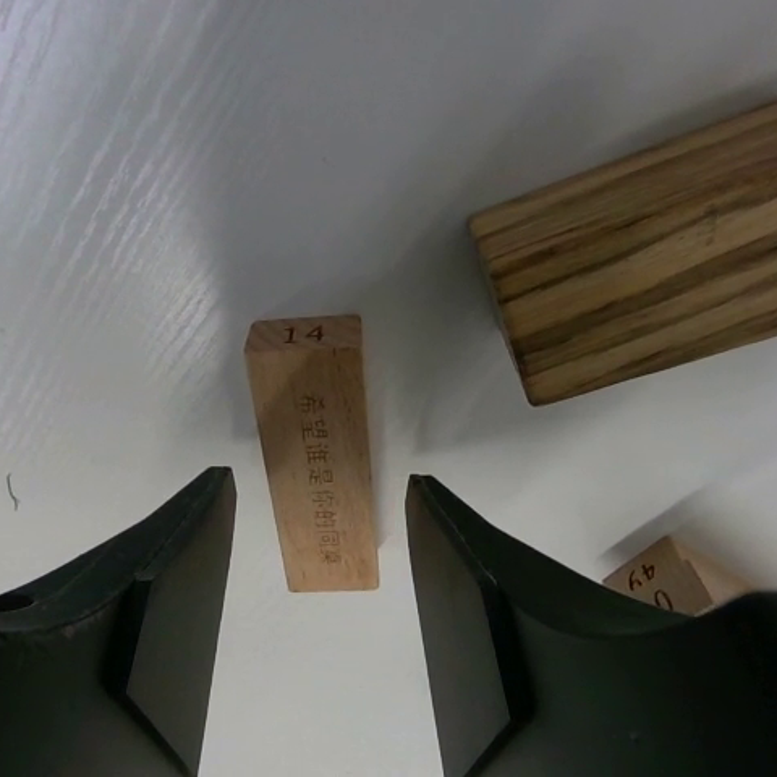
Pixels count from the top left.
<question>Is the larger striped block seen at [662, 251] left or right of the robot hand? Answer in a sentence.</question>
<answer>Measured against the claw, the larger striped block seen at [662, 251] lies right.</answer>
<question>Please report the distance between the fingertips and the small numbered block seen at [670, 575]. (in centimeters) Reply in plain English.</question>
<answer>Straight-line range from the fingertips to the small numbered block seen at [670, 575]: 9.3 centimeters.</answer>
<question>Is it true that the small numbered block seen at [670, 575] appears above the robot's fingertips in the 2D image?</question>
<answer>No.</answer>
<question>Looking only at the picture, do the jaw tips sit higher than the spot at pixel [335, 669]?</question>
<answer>Yes.</answer>
